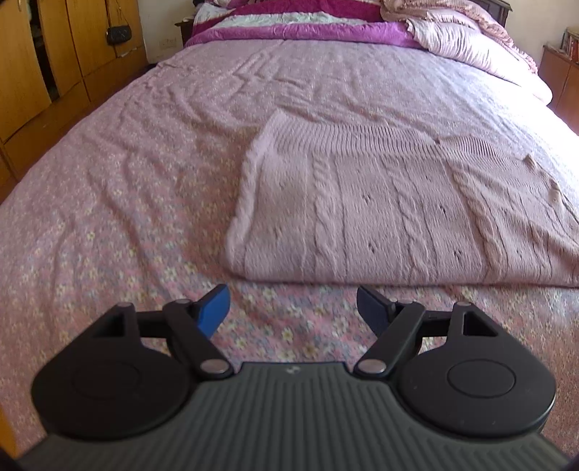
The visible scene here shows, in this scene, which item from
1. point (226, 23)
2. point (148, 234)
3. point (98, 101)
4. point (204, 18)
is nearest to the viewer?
point (148, 234)

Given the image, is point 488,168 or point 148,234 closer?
point 148,234

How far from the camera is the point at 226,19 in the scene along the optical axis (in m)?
1.233

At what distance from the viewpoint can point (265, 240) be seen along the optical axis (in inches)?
7.94

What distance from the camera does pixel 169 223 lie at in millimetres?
246

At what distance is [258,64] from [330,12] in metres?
0.912

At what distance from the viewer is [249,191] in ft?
0.787

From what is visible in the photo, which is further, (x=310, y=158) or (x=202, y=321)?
(x=310, y=158)

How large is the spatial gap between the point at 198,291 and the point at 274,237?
7.4 centimetres

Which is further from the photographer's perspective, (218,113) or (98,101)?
(98,101)

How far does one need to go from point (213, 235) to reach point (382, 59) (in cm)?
81.0

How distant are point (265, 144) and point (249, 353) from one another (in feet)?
0.734

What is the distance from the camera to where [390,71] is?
624mm

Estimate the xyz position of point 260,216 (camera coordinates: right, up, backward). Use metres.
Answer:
(-0.026, 0.005, -0.218)

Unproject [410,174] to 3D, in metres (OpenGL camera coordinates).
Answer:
(0.124, 0.050, -0.261)

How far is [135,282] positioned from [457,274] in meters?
0.272

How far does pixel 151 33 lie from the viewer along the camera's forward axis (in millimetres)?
1769

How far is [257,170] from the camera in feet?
0.847

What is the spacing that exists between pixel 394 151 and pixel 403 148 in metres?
0.021

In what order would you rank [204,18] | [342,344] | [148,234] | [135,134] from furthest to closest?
1. [204,18]
2. [135,134]
3. [148,234]
4. [342,344]

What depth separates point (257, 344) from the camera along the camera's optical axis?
0.169 meters

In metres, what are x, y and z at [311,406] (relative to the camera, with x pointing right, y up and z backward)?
(0.004, -0.039, -0.047)

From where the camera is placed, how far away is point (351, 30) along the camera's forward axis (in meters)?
0.886
